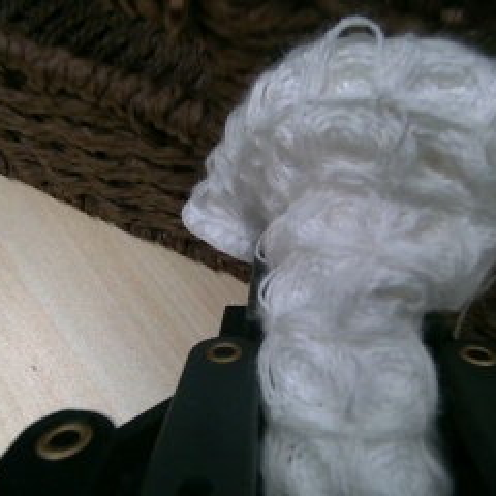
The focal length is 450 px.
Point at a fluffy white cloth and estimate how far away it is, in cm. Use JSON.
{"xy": [383, 180], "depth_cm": 6.5}
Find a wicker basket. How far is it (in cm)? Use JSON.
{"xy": [81, 91], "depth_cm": 9.5}
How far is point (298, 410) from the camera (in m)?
0.063
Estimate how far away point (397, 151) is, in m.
0.061
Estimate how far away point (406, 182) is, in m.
0.064
